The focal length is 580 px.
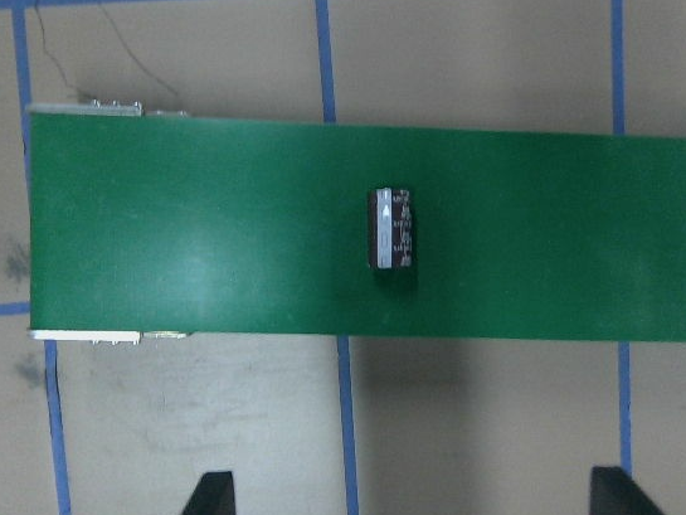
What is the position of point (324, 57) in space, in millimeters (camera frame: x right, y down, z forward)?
(-15, -163, 480)

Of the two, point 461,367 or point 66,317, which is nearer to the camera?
point 66,317

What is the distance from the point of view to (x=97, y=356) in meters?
0.49

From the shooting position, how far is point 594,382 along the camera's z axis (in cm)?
49.9

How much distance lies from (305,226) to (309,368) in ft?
0.46

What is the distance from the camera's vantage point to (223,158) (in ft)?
1.37

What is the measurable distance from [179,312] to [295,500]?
0.20 m

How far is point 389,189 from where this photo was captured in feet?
1.32

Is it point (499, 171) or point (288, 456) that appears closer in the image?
point (499, 171)

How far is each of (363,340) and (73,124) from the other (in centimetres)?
27.5

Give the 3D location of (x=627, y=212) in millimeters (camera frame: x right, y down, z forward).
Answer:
(209, -33, 421)

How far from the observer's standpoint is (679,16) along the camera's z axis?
0.48 meters

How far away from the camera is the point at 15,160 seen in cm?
48.4

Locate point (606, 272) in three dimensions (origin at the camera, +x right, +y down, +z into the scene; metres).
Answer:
(0.194, 0.011, 0.423)

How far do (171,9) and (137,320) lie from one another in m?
0.25

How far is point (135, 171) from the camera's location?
0.42 metres

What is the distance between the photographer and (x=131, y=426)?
1.637ft

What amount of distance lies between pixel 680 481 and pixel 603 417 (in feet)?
0.31

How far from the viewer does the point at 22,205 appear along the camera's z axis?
0.49m

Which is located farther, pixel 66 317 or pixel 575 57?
pixel 575 57

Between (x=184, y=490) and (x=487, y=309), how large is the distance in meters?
0.30
